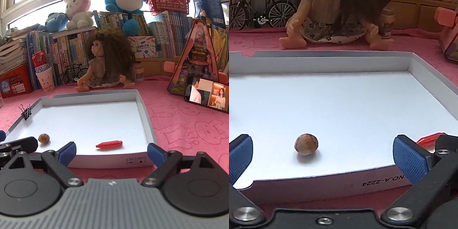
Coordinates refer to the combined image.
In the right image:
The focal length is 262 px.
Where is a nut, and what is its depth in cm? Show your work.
Pixel: (306, 144)
Edges: (294, 144), (318, 144)
Size in the image = 318 - 294 = 24 px
Physical size ≈ 2.1 cm
Depth = focal length * physical size / size in the image = 262 * 2.1 / 24 = 22.9 cm
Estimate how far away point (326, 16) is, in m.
0.504
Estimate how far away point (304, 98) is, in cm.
32.1
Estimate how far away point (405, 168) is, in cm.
11.7
